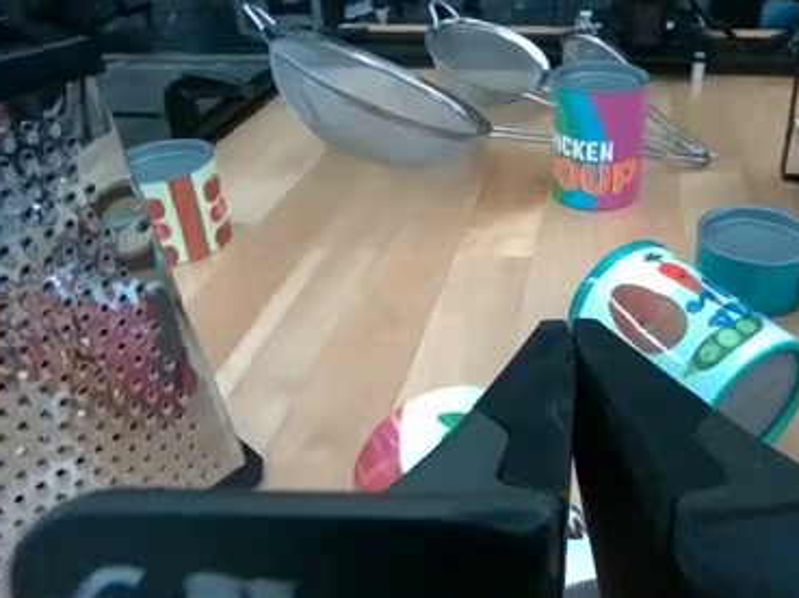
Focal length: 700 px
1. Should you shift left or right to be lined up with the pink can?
right
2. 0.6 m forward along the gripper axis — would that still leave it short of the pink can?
no
